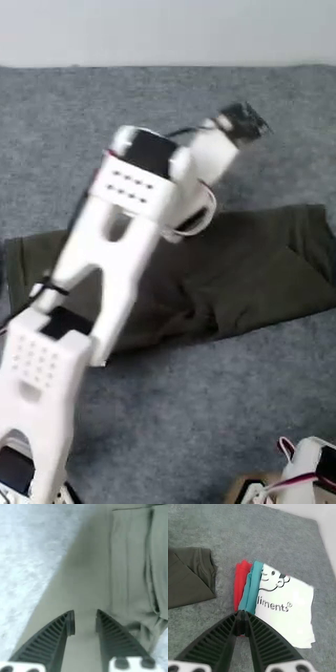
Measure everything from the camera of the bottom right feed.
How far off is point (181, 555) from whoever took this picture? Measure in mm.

The camera is 355 mm from point (181, 555).

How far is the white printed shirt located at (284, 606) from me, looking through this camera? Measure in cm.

The white printed shirt located at (284, 606) sits about 35.7 cm away.

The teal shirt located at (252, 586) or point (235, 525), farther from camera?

The farther one is point (235, 525).

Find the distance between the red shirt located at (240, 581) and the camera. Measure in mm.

I'd say 365 mm.

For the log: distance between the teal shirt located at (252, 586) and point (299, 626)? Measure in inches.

Just about 5.4 in.

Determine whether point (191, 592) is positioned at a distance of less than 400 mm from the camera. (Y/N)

Y

